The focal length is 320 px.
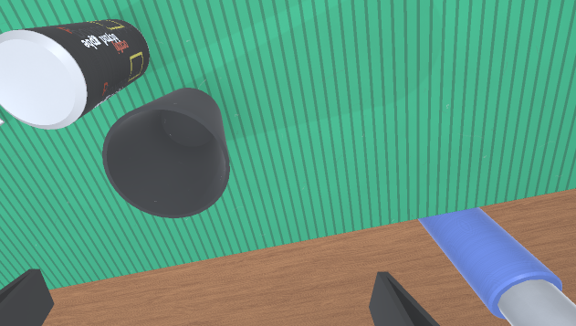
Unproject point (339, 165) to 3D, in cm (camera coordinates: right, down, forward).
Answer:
(5.3, 0.3, 35.0)

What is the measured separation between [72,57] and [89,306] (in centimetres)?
171.5

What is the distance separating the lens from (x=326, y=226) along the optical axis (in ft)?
1.26

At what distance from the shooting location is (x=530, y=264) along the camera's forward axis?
44.1 centimetres

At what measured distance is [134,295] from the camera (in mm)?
1422

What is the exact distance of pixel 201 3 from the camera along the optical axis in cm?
26.4

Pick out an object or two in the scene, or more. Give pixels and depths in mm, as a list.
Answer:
- can (63,68): 151 mm
- cup (169,154): 291 mm

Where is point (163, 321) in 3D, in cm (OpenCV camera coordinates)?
(-63.5, 81.2, 152.3)

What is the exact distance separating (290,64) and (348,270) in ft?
4.42

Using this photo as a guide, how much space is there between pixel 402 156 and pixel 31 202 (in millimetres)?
417

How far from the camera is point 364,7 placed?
0.28 meters

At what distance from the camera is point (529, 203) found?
4.607 ft

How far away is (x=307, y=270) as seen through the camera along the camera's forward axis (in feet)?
4.78

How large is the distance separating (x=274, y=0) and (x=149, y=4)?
10.6 centimetres

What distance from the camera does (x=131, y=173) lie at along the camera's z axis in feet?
0.78
